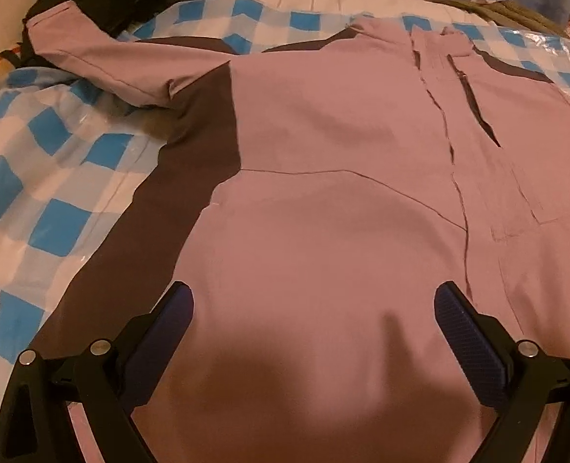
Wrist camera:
Order the large pink jacket at pixel column 338, row 155 and the surface at column 390, row 389 by distance to the camera: which is closest?
Answer: The surface at column 390, row 389
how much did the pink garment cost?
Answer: can't tell from the photo
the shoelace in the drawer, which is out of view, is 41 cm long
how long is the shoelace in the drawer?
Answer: the shoelace is 41 cm long.
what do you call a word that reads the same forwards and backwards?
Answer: it's called a palindrome.
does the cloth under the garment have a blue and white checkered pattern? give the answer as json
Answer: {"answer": "yes"}
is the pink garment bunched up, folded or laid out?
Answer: laid out mostly flat
